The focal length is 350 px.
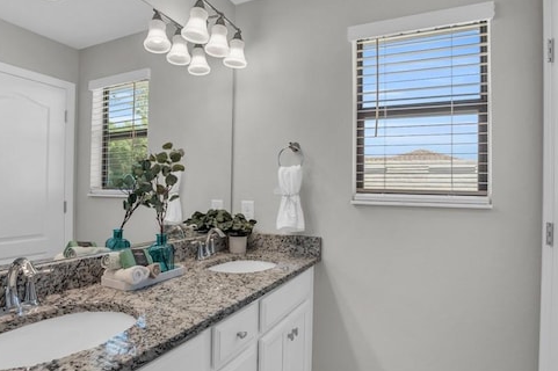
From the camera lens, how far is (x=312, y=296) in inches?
81.9

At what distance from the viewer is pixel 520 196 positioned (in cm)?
169

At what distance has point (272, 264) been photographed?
1.94m

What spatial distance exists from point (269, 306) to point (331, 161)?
945mm

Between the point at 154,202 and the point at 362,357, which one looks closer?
the point at 154,202

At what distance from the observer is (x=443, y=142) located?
1.87 metres

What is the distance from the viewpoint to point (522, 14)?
1.70 m

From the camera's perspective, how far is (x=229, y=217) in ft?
7.03

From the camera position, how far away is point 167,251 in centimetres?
155

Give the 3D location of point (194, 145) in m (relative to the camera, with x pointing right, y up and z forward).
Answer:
(-0.51, 0.24, 2.04)

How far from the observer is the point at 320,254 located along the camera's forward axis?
209cm

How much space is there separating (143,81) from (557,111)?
1.82m

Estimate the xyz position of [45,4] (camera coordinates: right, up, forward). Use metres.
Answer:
(-0.81, 0.63, 1.17)

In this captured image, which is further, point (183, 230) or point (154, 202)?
point (183, 230)

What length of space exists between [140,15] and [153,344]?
147cm

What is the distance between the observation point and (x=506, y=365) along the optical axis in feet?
5.61

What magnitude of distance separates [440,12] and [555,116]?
2.49ft

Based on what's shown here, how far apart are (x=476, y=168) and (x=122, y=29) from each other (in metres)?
1.81

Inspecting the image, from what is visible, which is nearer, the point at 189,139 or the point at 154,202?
the point at 154,202

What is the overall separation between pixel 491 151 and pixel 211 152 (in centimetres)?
152

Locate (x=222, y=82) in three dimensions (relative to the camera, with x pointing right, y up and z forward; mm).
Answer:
(-376, 668, 2259)
